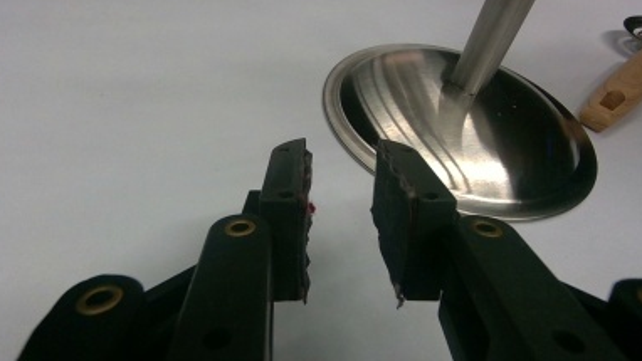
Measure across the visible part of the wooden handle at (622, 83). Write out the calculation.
Real span ≈ 2.1 cm
Edge pixels: (613, 74), (639, 100)
Apparent span = sqrt((639 - 613)^2 + (100 - 74)^2) = 37 px
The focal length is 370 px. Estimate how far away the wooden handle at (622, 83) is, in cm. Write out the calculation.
Distance = focal length * real span / apparent span = 370 * 2.1 / 37 = 21.0 cm
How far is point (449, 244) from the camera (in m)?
0.073
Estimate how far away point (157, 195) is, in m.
0.146
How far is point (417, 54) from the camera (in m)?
0.239
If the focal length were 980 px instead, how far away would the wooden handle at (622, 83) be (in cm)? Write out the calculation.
Distance = focal length * real span / apparent span = 980 * 2.1 / 37 = 55.6 cm
